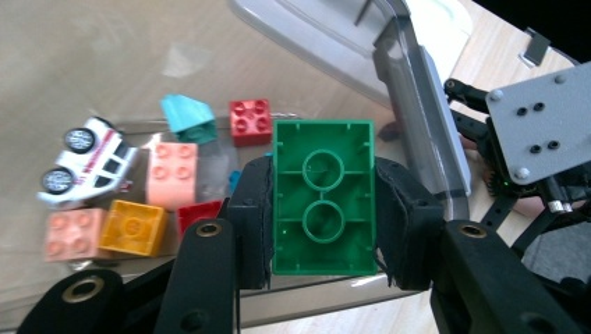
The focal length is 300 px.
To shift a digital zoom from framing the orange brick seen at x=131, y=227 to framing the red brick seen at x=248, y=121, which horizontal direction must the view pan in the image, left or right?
Right
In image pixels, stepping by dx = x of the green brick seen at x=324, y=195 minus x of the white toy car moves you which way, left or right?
Right
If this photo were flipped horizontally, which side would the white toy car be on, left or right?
Right
